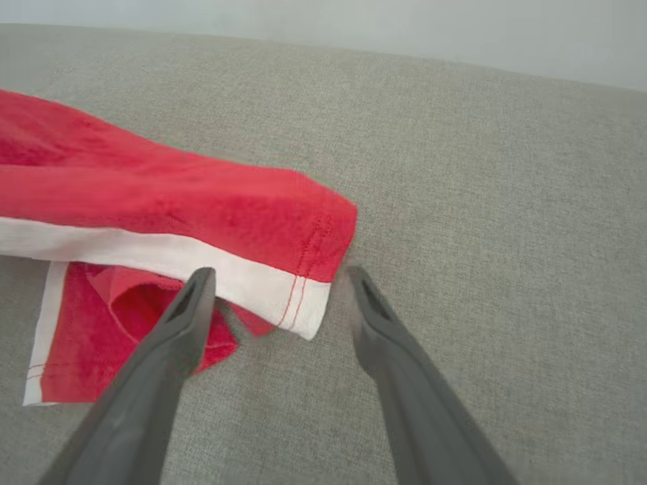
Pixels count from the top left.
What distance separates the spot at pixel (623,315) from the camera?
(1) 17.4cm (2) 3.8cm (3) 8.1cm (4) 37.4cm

(1) 17.4cm

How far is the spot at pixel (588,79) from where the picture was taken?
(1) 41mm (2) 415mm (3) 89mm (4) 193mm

(2) 415mm

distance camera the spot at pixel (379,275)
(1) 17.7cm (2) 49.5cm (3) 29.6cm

(1) 17.7cm

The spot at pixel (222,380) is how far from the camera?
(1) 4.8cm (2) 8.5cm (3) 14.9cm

(3) 14.9cm

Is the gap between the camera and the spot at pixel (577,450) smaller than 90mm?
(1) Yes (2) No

(2) No

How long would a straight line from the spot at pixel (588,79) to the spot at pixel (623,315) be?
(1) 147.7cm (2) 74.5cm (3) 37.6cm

(3) 37.6cm

